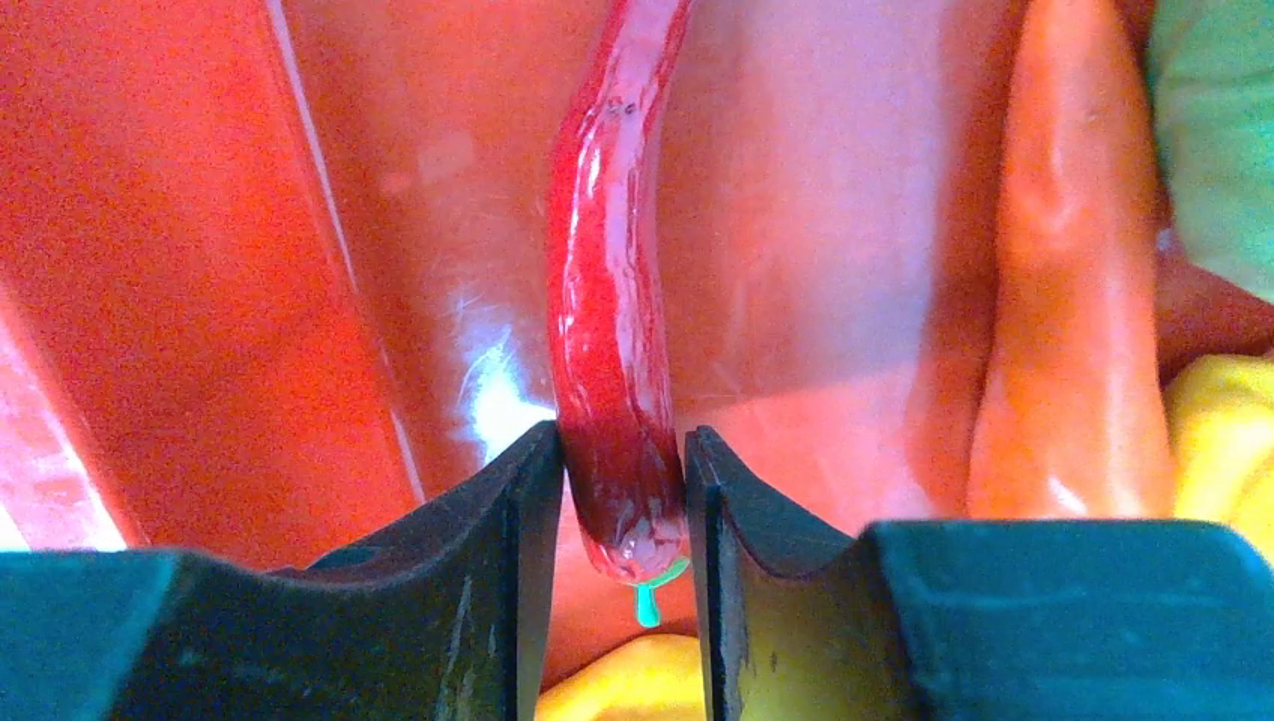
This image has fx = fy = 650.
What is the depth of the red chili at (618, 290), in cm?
12.3
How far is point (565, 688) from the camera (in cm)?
18.9
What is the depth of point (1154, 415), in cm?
13.8
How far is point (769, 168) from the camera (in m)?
0.14
